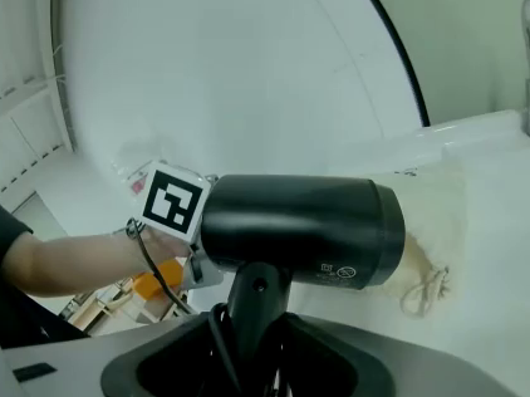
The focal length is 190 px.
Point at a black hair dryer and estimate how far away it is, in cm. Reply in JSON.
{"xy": [300, 229], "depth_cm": 10.3}
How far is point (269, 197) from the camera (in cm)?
10.8
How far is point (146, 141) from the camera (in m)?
0.996
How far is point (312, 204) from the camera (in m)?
0.104
